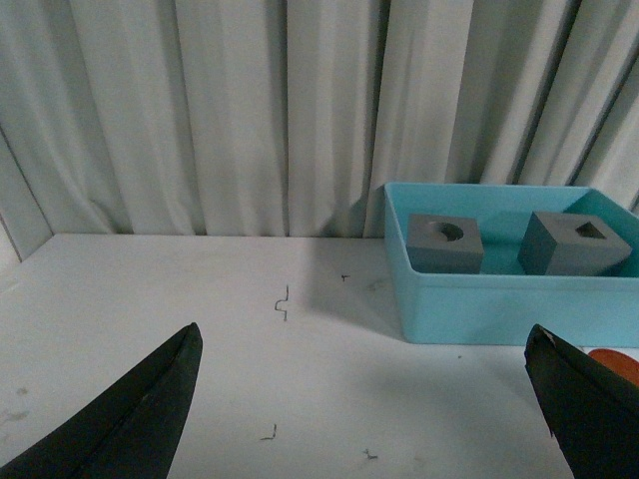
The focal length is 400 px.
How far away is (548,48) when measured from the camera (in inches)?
19.82

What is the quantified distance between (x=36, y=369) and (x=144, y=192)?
0.905 feet

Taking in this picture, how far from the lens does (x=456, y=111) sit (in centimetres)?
53.4

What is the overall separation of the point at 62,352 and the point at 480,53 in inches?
24.41

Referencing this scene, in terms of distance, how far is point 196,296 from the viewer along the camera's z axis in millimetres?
524

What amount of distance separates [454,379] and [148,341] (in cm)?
34.3

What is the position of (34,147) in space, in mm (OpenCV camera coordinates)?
(-394, -136, 547)

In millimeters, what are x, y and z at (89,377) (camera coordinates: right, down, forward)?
(-240, 138, 413)

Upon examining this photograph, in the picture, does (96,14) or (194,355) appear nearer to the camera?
(194,355)

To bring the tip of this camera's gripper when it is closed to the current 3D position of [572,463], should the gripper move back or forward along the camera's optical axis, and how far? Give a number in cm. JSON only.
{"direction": "back", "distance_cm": 1.8}

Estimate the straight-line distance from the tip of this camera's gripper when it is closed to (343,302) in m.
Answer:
0.421

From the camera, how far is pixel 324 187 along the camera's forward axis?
59.5 cm

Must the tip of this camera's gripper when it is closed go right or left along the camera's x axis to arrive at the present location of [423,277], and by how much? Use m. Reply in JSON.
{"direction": "right", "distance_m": 0.096}

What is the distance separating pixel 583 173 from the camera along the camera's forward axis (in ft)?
1.962

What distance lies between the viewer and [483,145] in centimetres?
58.0

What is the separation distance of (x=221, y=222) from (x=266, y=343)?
0.246 metres

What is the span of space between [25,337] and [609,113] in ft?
2.640

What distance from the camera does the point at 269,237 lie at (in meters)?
0.655

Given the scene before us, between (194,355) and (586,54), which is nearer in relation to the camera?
(194,355)

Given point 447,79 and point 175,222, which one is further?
point 175,222

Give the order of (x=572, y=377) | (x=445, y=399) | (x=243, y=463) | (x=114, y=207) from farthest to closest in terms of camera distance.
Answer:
(x=114, y=207) > (x=445, y=399) > (x=243, y=463) > (x=572, y=377)

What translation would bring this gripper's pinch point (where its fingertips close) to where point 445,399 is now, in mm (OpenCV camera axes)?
(118, 133, 295)

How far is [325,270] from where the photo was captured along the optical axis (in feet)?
1.883

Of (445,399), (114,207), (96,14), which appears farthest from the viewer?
(114,207)

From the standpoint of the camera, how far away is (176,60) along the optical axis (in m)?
0.503

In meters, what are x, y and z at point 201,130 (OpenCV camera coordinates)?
(-0.160, -0.157, 0.540)

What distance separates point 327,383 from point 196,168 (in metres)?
0.355
